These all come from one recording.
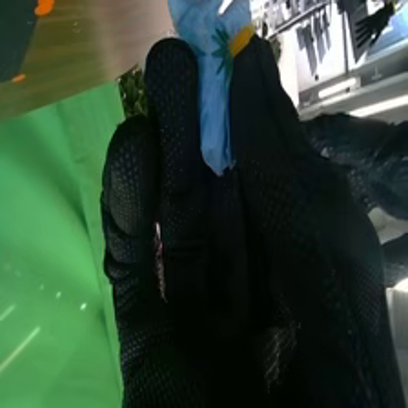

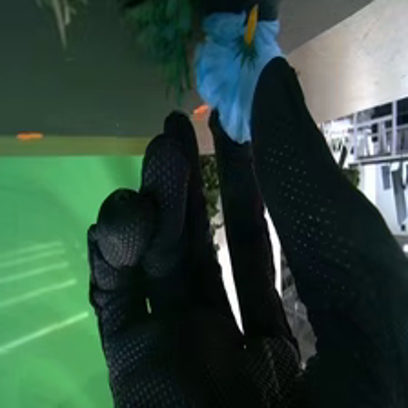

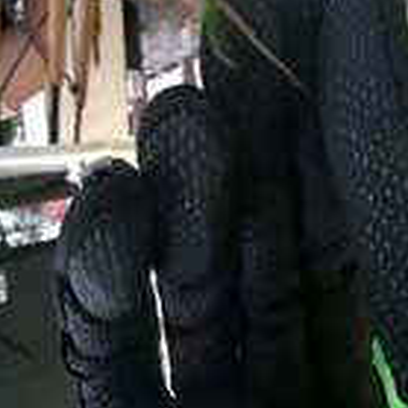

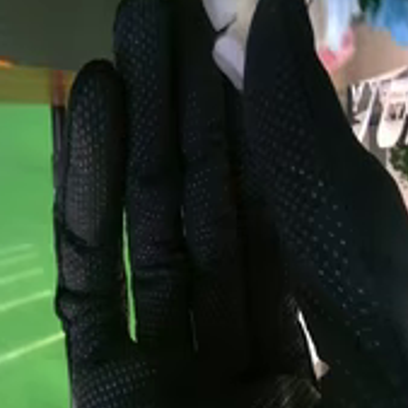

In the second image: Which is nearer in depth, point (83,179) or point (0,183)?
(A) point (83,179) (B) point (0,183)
(B) point (0,183)
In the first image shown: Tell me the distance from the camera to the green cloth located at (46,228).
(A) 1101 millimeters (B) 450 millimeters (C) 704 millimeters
(A) 1101 millimeters
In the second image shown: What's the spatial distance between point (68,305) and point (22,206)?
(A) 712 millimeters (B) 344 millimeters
(B) 344 millimeters
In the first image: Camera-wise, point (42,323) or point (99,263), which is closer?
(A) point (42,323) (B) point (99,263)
(A) point (42,323)
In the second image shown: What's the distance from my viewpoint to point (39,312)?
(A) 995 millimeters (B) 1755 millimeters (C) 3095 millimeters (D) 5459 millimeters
(A) 995 millimeters
